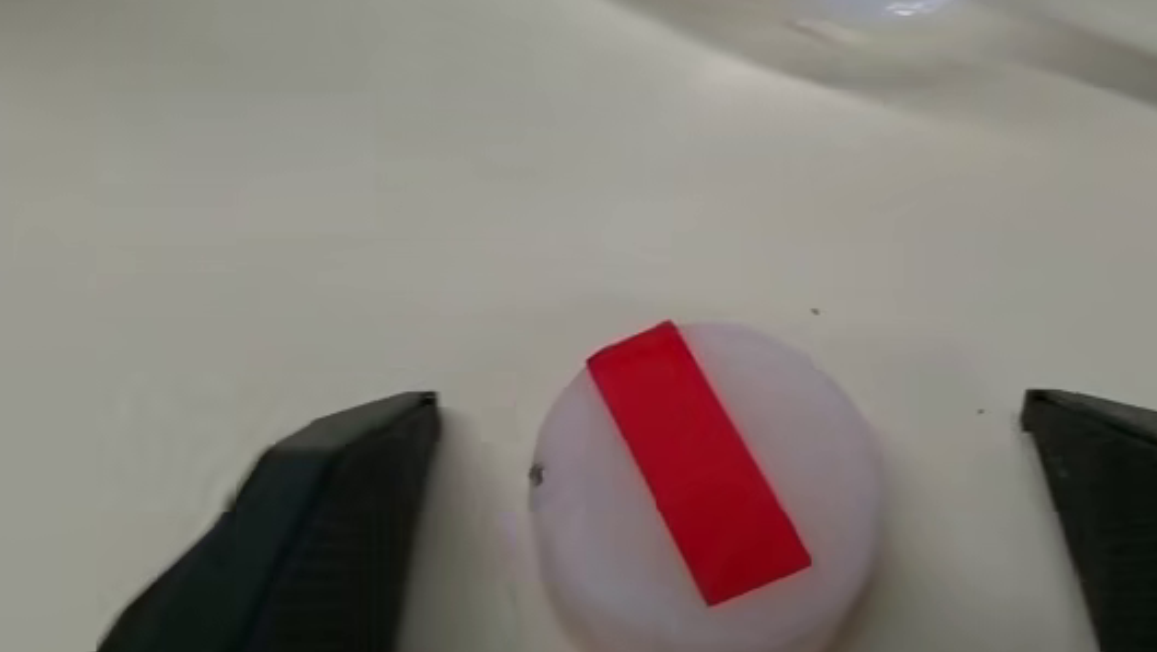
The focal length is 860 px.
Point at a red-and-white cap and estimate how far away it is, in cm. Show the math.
Position in the image: (700, 502)
Endpoints: (532, 513), (880, 513)
Apparent size = 880 - 532 = 348 px
Real size ≈ 3.5 cm
Depth = focal length * real size / apparent size = 860 * 3.5 / 348 = 8.6 cm
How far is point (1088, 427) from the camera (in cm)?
8.5
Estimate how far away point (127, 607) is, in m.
0.06
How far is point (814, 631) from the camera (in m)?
0.08
